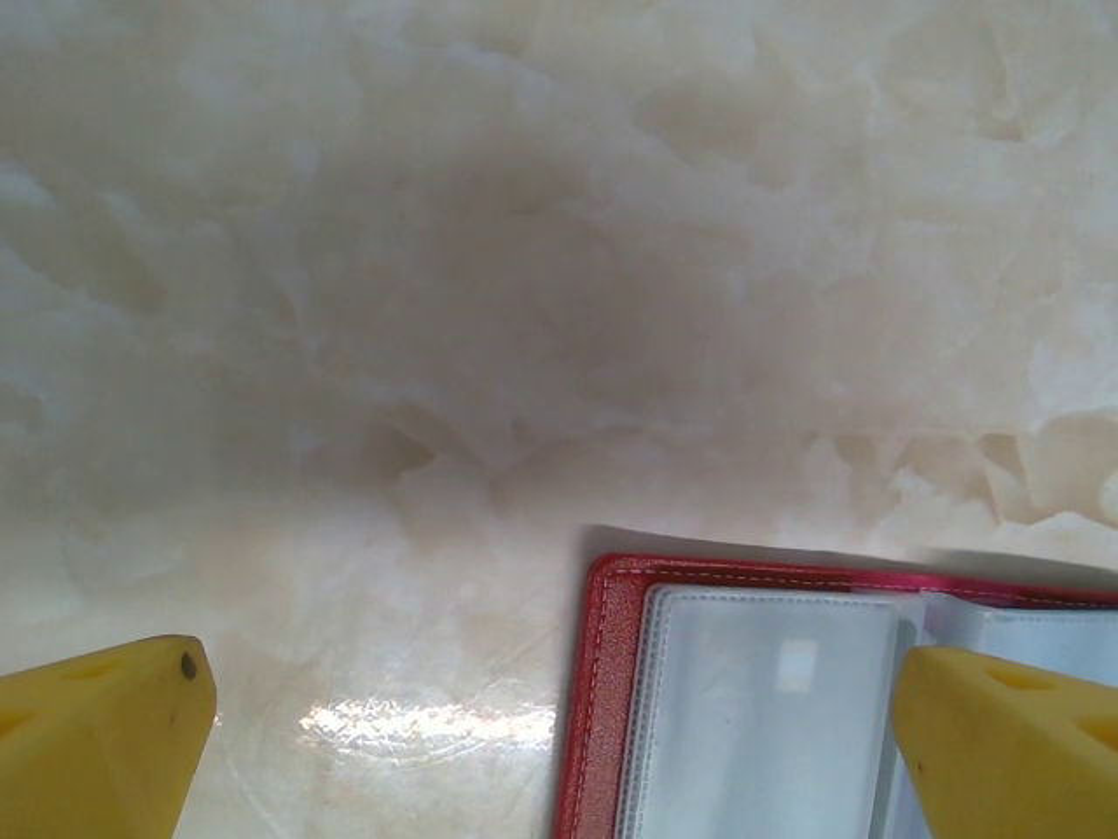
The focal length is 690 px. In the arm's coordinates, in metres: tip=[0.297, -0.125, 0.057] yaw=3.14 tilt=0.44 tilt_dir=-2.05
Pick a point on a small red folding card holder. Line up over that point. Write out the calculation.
Small red folding card holder: pixel (619, 581)
Spot straight below the gripper: (505, 581)
Gap right in the image: about 0.023 m
Gap up in the image: about 0.000 m
Image right, in the arm's axes = (cos(yaw), sin(yaw)) = (cos(3.14), sin(3.14)) = (-1.000, 0.002)
Image up, in the arm's axes = (-sin(yaw), cos(yaw)) = (-0.002, -1.000)
Move = gap right * image right + gap up * image up = 0.023 * (-1.000, 0.002) + 0.000 * (-0.002, -1.000) = (-0.023, 0.000) m
Target = tip + move = (0.297, -0.125) + (-0.023, 0.000) = (0.274, -0.125) m
Distance to move = sqrt((-0.023)^2 + 0.000^2) = 0.023 m
Lined up before the move (within 0.02 m)? 0.023 >= 0.02, so no
